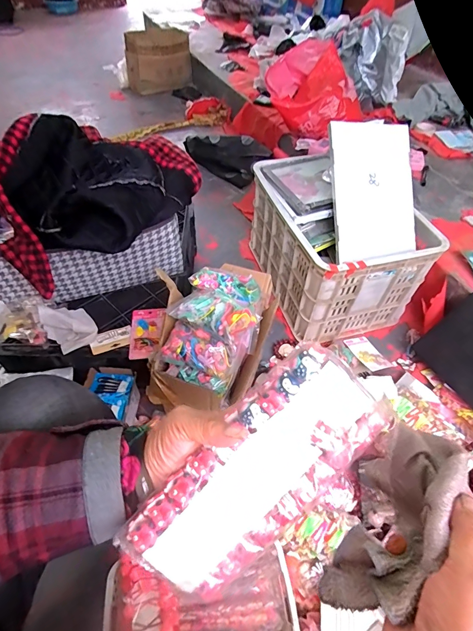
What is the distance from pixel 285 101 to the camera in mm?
1289

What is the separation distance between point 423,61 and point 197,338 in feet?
7.368

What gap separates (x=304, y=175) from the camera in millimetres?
1000

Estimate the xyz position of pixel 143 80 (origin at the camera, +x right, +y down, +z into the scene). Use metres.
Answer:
(-0.544, -1.381, 2.034)

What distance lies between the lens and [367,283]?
0.861 meters

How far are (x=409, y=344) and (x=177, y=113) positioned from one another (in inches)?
68.18

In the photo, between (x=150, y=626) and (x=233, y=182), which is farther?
(x=233, y=182)

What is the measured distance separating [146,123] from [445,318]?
1.729m

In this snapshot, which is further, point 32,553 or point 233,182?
point 233,182

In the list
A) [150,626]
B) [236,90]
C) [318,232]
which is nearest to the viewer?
[150,626]

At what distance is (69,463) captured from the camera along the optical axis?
0.281 meters

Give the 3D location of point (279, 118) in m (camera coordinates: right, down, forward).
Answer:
(0.188, -0.870, 1.532)

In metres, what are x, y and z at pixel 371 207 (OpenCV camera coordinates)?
(0.340, -0.273, 0.871)

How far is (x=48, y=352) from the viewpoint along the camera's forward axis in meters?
0.754

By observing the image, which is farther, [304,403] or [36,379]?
[36,379]

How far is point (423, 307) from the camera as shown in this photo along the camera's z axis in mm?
996

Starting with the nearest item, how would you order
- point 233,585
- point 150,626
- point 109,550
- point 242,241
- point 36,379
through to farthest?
point 36,379 → point 150,626 → point 233,585 → point 109,550 → point 242,241

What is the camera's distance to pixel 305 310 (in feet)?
3.032

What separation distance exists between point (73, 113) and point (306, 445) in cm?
227.6

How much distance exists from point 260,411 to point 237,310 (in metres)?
0.384

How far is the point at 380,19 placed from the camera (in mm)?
1429

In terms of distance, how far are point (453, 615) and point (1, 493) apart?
0.309 meters

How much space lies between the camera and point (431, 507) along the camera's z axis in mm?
233
